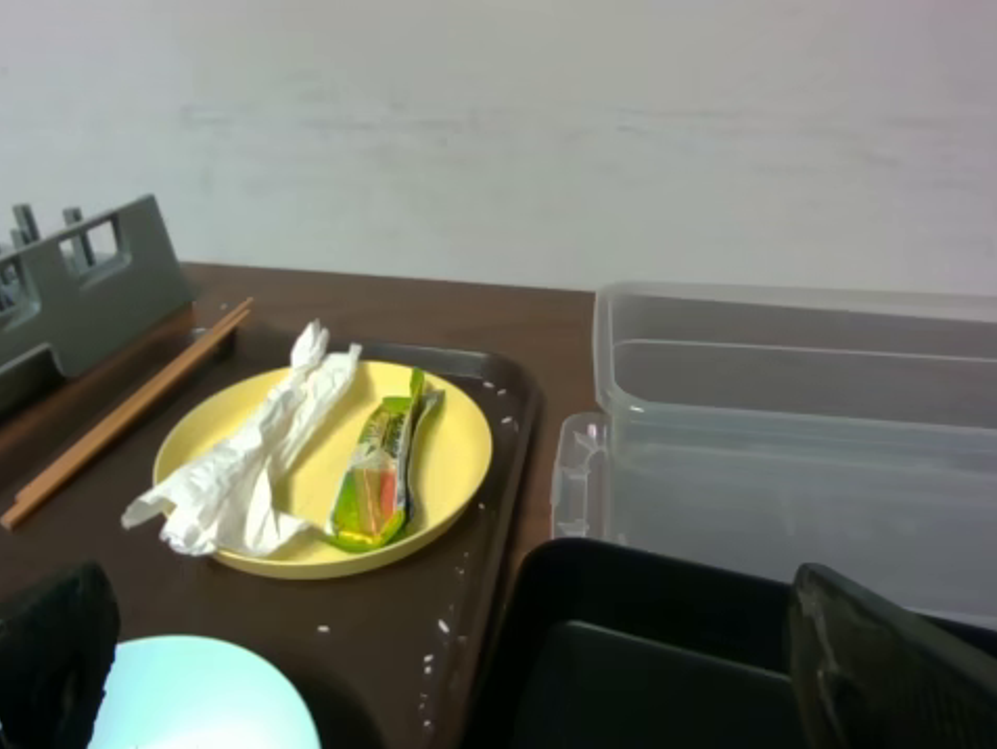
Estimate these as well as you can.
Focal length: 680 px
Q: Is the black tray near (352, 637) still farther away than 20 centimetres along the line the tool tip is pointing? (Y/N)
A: N
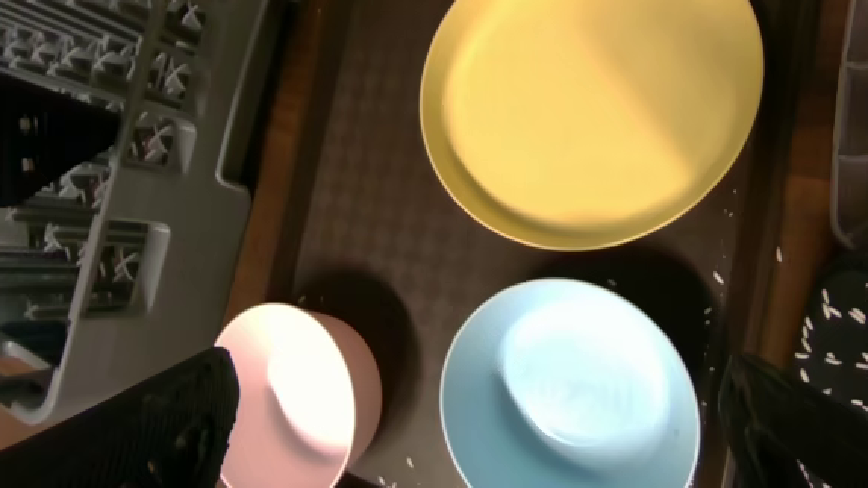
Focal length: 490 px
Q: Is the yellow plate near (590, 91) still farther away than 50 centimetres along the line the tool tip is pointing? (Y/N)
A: N
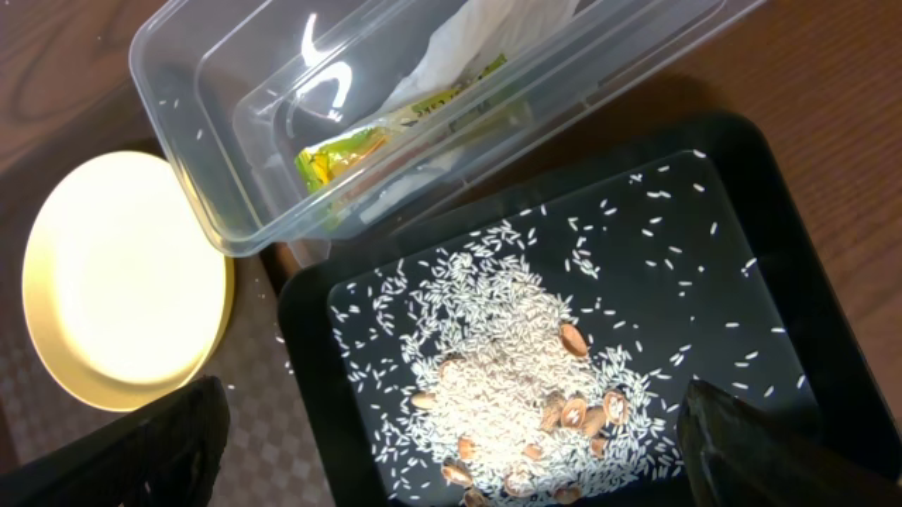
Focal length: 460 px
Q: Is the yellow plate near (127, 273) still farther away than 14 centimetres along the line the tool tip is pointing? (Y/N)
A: Y
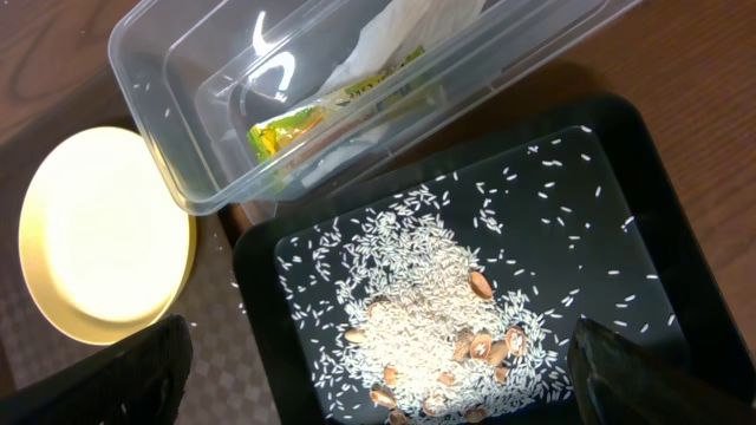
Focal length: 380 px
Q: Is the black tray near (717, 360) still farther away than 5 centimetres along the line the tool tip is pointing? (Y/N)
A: Y
